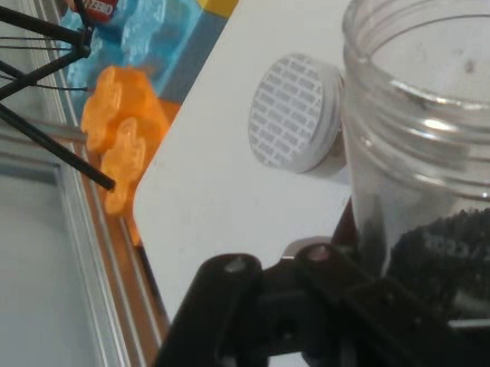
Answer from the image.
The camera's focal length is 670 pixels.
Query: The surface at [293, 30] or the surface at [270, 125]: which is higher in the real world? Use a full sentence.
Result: Of the surface at [293, 30] and the surface at [270, 125], the surface at [270, 125] is higher.
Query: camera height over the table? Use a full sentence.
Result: The lens's height over the table is 12.6 inches.
